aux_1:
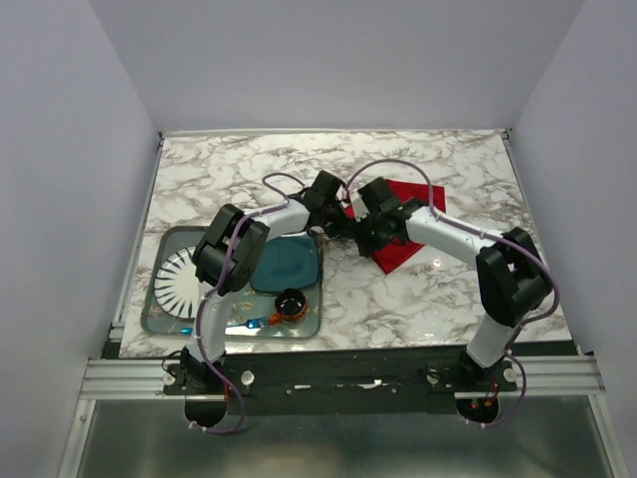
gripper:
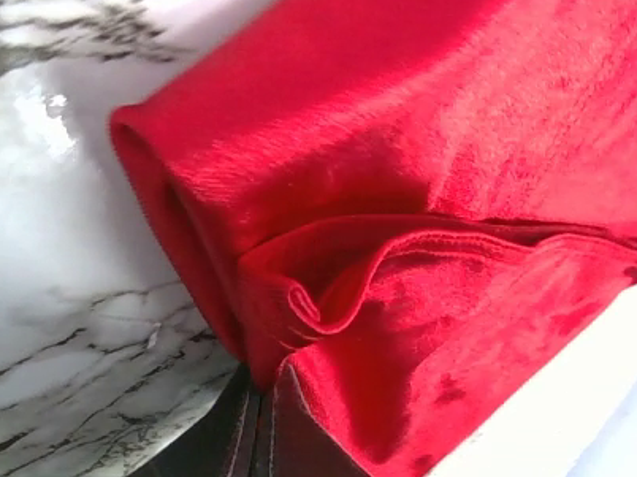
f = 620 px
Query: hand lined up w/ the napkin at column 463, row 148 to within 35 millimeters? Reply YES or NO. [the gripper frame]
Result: NO
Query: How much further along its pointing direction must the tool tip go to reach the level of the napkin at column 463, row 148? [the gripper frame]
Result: 42 millimeters
